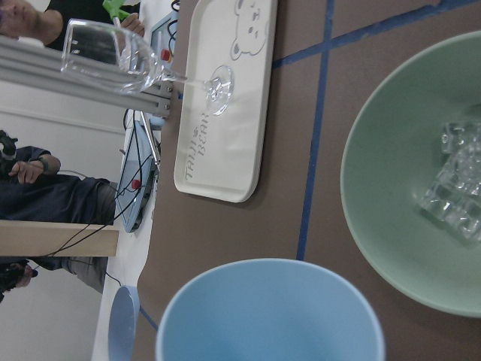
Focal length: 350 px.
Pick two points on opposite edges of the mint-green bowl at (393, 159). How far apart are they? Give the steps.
True size ~ 12.7 cm
Edge pixels: (410, 59), (410, 296)
Apparent size = 296 - 59 = 237 px
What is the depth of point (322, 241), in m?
0.31
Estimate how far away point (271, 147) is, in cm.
38.2
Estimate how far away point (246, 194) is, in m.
0.39
